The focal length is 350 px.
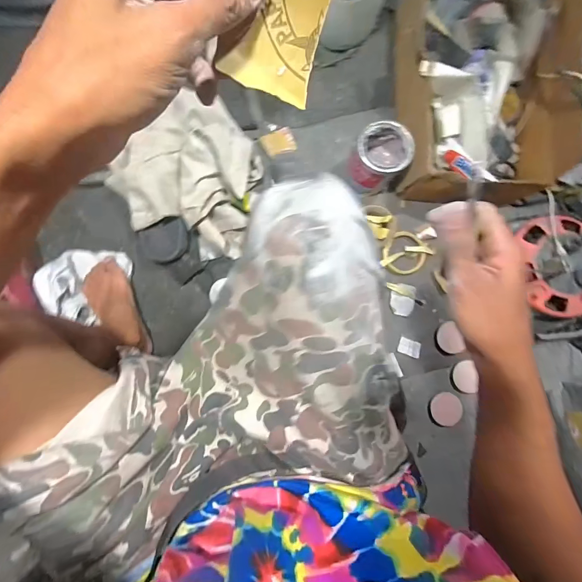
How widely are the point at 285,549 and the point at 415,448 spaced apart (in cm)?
59.4

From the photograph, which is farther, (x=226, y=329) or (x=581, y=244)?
(x=581, y=244)

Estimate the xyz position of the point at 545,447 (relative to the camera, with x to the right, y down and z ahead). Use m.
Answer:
(0.204, 0.125, 0.305)

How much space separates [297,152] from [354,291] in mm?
577

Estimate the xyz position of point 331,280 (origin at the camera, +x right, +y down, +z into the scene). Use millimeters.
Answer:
(32, -9, 289)

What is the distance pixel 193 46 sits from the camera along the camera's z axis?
0.469 feet

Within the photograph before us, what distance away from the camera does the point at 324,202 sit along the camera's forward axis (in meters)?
0.282

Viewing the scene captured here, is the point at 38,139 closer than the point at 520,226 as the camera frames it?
Yes

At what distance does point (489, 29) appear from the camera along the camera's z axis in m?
0.729

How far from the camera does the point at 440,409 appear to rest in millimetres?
765

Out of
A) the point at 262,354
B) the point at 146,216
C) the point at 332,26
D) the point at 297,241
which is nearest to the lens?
the point at 297,241

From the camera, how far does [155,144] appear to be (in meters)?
0.655

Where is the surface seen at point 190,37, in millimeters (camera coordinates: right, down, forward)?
(-43, -109, 140)

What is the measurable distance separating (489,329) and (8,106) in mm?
327

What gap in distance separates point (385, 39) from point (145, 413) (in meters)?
0.916

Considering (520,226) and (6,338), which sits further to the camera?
(520,226)

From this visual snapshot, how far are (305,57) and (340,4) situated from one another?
0.731m

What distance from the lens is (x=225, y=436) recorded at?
38.6 cm

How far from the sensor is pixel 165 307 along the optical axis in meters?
0.731

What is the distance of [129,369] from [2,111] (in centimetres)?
31.4

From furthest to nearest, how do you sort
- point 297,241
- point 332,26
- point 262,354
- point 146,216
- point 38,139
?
point 332,26 → point 146,216 → point 262,354 → point 297,241 → point 38,139

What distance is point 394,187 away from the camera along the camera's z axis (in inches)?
30.32

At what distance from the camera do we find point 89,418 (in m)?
0.317
